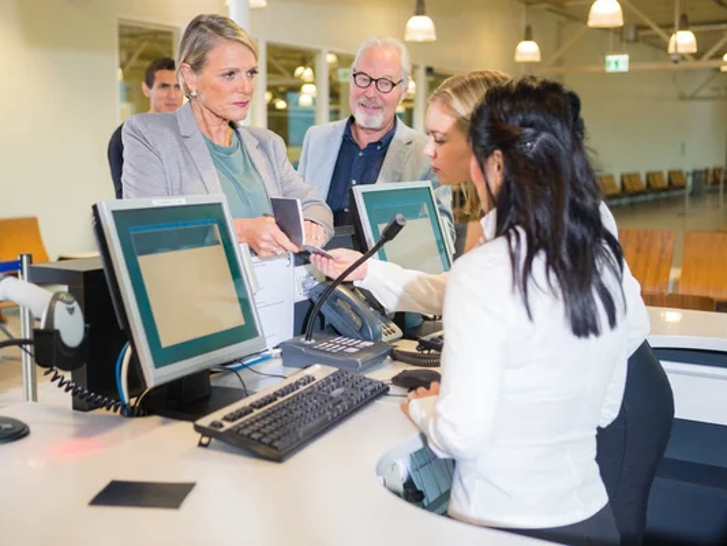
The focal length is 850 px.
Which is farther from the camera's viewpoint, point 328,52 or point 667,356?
point 328,52

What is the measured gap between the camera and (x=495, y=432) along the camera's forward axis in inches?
54.6

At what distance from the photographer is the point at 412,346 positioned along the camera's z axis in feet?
7.53

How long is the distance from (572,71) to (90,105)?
936 cm

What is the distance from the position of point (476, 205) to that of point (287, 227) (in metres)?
0.46

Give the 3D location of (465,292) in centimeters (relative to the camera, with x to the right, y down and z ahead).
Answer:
(16, 3, 132)

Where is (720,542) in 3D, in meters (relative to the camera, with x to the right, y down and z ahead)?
(1.10, 0.83, 2.63)

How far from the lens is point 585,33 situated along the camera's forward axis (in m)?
16.3

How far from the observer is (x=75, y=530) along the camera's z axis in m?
1.17

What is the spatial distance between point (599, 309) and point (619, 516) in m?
0.62

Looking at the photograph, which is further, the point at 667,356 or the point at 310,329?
the point at 667,356

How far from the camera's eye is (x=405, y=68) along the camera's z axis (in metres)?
3.18

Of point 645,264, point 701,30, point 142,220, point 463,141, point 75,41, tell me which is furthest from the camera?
point 701,30

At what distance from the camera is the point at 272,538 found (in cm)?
116

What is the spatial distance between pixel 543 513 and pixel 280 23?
26.3 ft

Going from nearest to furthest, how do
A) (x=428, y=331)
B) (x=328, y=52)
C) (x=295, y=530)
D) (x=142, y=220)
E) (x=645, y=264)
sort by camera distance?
(x=295, y=530)
(x=142, y=220)
(x=428, y=331)
(x=645, y=264)
(x=328, y=52)

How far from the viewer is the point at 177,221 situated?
1652 mm

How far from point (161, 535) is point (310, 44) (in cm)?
860

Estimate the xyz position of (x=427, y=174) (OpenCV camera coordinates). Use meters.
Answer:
(0.23, -0.36, 3.06)

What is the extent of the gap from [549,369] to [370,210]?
1011 mm

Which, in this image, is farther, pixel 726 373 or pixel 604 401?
pixel 726 373

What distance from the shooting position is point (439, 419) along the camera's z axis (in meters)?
1.34

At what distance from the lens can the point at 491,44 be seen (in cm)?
1351
